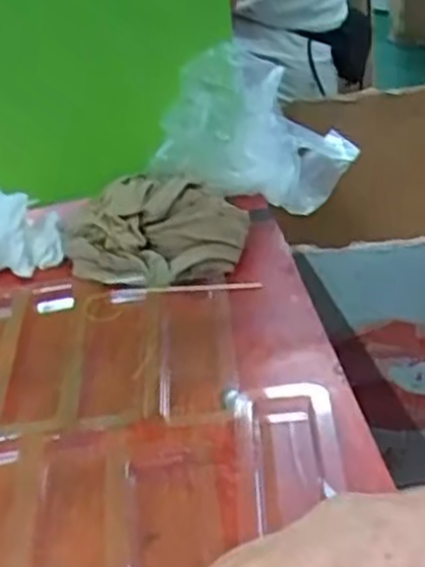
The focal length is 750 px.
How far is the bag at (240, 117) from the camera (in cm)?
56.6
